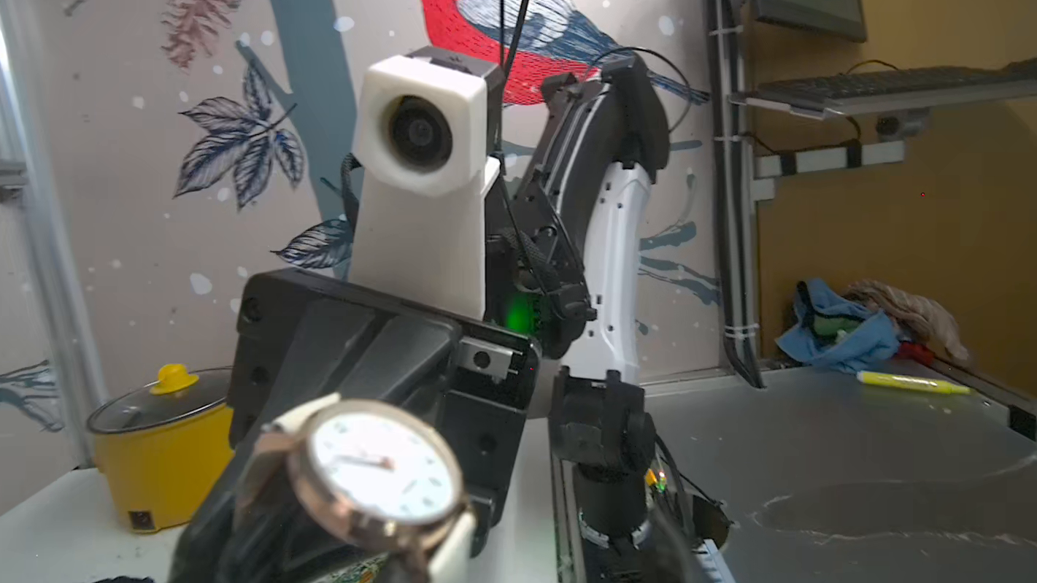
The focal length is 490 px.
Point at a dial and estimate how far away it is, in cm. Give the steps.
Position in the image: (381, 465)
Edges: (319, 426), (450, 507)
Size in pixels = √((450 − 319)² + (507 − 426)²) = 154 px
Real size ≈ 2.6 cm
Depth = focal length × real size ÷ size in pixels = 490 × 2.6 ÷ 154 = 8.3 cm
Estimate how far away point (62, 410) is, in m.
0.75
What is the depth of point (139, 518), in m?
0.55
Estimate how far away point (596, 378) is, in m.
0.42
